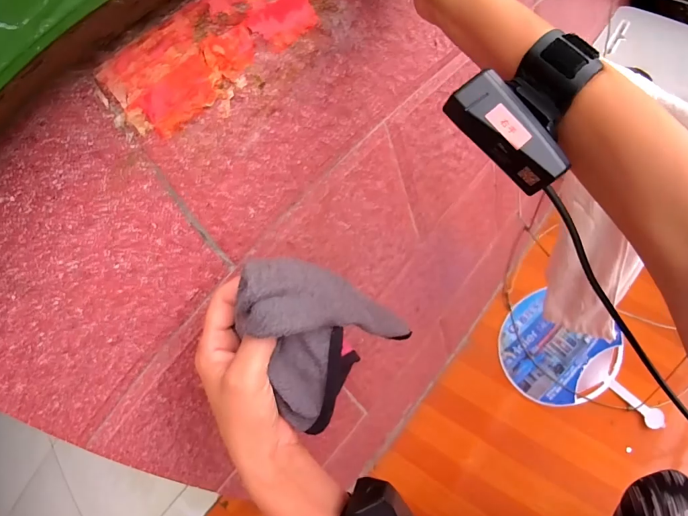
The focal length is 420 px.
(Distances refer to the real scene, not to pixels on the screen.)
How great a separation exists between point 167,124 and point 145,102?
0.021 meters

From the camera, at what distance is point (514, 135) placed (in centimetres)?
19.2

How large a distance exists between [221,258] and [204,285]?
24mm

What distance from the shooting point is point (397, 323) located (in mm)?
312

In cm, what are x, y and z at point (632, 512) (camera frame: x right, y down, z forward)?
(28.1, 24.4, 27.1)

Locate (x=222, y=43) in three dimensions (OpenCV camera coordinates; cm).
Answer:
(-7.8, -13.8, 23.1)

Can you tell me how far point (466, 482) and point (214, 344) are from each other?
591 mm

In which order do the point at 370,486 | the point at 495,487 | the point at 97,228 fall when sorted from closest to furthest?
the point at 97,228 < the point at 370,486 < the point at 495,487

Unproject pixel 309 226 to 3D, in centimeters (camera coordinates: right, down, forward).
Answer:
(-3.1, -2.8, 36.2)

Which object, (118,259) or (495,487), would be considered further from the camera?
(495,487)

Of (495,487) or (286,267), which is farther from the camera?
(495,487)

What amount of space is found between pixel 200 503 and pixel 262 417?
2.316 ft

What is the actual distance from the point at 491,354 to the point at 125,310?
2.280ft

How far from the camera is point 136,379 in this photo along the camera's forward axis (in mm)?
278

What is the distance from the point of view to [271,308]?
225mm

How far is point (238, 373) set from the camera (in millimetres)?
227

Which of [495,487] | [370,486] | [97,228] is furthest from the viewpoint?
[495,487]

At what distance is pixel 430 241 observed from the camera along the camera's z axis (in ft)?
1.782

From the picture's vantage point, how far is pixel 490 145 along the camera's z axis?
0.665ft

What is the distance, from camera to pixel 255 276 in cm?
22.7

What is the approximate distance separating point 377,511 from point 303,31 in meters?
0.341

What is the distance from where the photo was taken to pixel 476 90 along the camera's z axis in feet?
0.637
